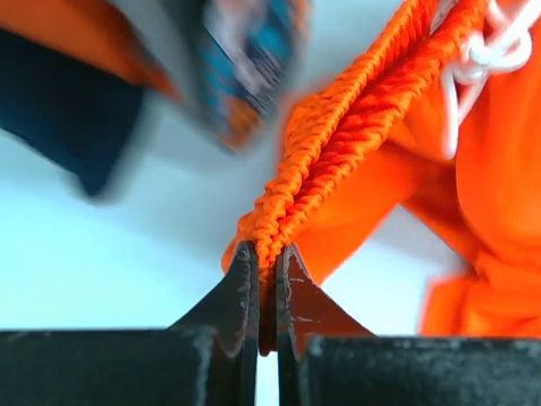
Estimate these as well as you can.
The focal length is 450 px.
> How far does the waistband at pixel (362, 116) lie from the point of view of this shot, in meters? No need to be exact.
I'd estimate 0.16m.
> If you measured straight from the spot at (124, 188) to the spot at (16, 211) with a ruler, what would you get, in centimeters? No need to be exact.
I get 12cm.
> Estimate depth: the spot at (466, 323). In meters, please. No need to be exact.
Roughly 0.40m from the viewpoint.
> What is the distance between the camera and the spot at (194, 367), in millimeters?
Maybe 35mm.
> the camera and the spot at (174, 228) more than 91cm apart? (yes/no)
No
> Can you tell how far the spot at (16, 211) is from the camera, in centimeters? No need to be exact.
Somewhere near 48cm.
